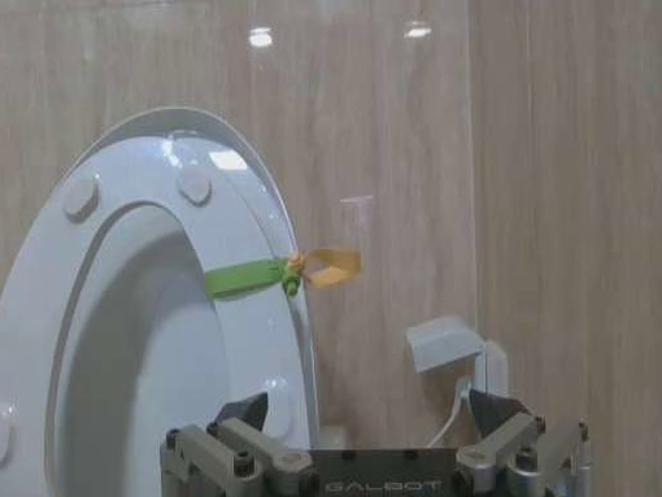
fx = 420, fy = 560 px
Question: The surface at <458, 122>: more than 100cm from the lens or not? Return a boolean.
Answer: false

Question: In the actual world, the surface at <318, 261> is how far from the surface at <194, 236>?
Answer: approx. 13.7cm

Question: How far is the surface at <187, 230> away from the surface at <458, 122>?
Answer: approx. 50.4cm

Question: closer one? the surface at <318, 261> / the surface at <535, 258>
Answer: the surface at <318, 261>

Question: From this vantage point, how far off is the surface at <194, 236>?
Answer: approx. 46.5cm

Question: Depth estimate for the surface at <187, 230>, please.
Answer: approx. 46.8cm

